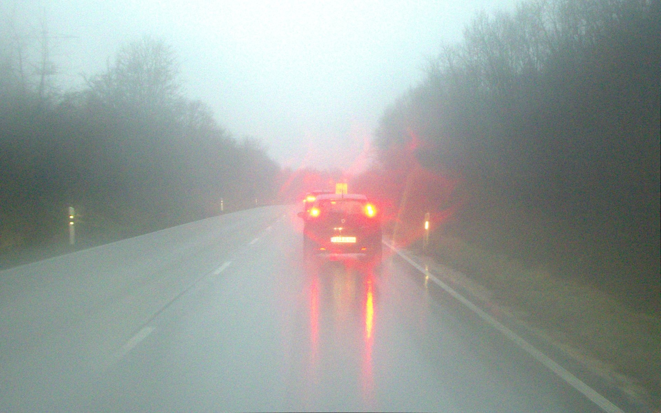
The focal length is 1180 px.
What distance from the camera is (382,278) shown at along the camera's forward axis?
78.4 feet

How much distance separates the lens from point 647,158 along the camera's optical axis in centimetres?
2482

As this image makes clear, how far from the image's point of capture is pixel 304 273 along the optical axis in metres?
23.8

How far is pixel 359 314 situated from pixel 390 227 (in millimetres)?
1860

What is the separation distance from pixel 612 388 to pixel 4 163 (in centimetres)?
3130

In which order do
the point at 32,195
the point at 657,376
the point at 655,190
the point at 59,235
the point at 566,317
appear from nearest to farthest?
the point at 657,376 < the point at 566,317 < the point at 655,190 < the point at 59,235 < the point at 32,195

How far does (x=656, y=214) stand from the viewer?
2424 cm

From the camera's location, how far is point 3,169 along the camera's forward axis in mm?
38489

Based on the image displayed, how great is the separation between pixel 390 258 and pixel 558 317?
32.7ft

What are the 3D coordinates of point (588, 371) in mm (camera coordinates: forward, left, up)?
(10723, -2366, -1528)

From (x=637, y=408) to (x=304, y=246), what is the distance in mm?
15153

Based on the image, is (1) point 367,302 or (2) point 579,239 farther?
(2) point 579,239

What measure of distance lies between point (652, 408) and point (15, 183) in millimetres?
34487

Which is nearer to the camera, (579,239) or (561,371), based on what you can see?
(561,371)

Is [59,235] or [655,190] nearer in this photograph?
[655,190]

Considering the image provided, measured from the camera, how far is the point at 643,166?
2511 centimetres

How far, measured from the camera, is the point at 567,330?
43.9 feet

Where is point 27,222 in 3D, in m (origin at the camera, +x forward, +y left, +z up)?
(37.51, 9.56, -0.63)

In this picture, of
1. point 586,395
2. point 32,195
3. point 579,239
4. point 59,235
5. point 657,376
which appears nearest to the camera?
point 586,395

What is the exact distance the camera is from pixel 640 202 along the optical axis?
982 inches

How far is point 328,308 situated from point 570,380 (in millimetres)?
14035

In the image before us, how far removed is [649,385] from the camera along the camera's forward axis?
378 inches

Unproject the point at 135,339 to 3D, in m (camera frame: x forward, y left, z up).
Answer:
(11.78, 1.93, -1.37)
